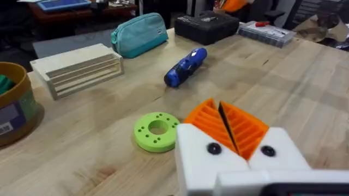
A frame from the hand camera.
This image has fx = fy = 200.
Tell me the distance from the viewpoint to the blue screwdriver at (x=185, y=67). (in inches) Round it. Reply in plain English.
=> The blue screwdriver at (x=185, y=67) sits 20 in from the camera.
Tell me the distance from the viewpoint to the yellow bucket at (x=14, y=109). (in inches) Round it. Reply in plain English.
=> The yellow bucket at (x=14, y=109) sits 12 in from the camera.
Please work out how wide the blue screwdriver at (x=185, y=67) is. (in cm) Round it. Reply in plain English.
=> To grasp the blue screwdriver at (x=185, y=67), the gripper must open about 5 cm.
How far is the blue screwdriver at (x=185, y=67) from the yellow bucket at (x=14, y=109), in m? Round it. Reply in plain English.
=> The straight-line distance between the blue screwdriver at (x=185, y=67) and the yellow bucket at (x=14, y=109) is 0.36 m.
